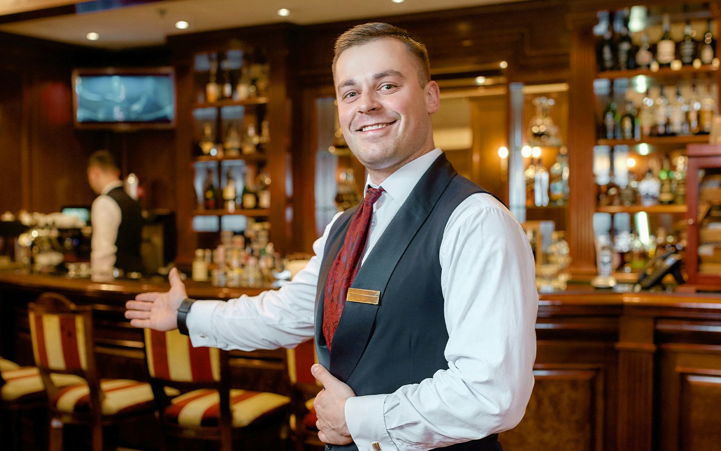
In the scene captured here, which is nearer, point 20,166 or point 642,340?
point 642,340

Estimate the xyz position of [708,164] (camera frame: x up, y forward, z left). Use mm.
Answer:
(282, 2947, -1617)

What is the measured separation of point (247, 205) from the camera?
18.0 feet

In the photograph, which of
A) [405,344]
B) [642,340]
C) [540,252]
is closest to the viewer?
[405,344]

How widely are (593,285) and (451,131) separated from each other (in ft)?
12.3

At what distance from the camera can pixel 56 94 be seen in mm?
5988

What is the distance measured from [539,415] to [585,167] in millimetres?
2405

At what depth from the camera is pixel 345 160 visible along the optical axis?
17.5 feet

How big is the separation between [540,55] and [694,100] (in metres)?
1.07

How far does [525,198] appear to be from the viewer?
4590 millimetres

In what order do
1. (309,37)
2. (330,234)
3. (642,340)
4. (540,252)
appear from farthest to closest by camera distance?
1. (309,37)
2. (540,252)
3. (642,340)
4. (330,234)

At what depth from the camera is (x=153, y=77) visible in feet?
19.0

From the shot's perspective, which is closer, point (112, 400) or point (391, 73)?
point (391, 73)

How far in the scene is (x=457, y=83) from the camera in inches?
207

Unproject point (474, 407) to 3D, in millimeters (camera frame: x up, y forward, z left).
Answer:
(-288, 1002, -180)

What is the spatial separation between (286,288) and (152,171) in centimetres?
521

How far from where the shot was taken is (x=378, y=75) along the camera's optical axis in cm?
121

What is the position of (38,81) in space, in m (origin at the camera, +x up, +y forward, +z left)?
(1.33, 5.84, 2.97)

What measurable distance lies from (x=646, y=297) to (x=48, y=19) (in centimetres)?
494

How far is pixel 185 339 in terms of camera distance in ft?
7.36

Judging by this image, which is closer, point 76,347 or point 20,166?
point 76,347

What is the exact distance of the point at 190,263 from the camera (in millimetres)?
5594

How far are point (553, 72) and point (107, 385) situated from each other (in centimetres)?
352
